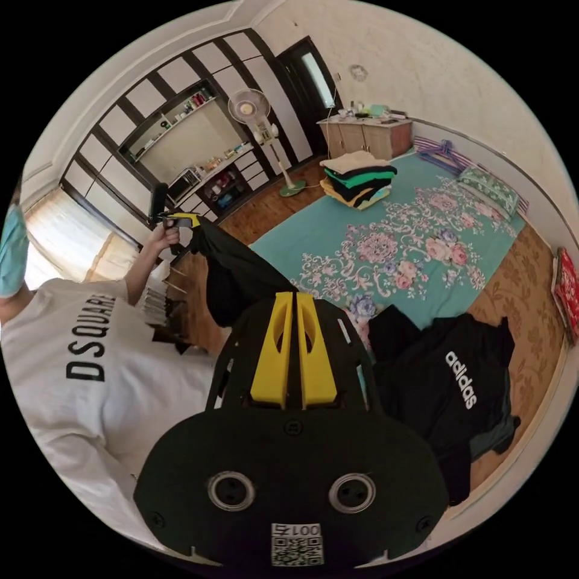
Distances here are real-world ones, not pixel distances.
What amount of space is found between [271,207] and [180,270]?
247.1 centimetres

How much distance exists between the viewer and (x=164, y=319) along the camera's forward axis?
2.198 meters

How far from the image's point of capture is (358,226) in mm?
1152

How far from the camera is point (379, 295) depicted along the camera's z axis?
885 mm

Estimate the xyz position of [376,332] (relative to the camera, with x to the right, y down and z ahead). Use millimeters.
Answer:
(420, 190, 758)

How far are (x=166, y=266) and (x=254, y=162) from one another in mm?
2758

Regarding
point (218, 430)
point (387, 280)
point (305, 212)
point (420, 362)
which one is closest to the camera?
point (218, 430)

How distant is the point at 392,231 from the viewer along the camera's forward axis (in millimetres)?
1024

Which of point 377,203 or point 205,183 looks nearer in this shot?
point 377,203

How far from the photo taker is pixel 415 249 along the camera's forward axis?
90.1cm

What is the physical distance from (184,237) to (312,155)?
3.625 meters

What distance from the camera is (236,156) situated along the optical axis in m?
2.745

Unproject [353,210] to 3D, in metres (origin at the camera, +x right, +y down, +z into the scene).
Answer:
(0.507, -0.680, 1.239)

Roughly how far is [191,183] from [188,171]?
0.914 ft

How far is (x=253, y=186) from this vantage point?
3358 millimetres

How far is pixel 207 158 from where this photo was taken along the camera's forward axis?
2.848m

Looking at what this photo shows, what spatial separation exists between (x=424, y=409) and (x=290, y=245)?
1.358 m

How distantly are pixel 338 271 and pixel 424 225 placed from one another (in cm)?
74.8

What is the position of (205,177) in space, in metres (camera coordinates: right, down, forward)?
(-1.841, -2.499, 2.850)

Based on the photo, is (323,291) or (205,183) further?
(205,183)

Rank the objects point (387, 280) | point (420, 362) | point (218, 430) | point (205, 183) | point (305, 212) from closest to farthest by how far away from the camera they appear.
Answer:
point (218, 430) < point (420, 362) < point (387, 280) < point (305, 212) < point (205, 183)

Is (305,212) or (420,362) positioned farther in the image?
(305,212)

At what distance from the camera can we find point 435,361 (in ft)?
1.908
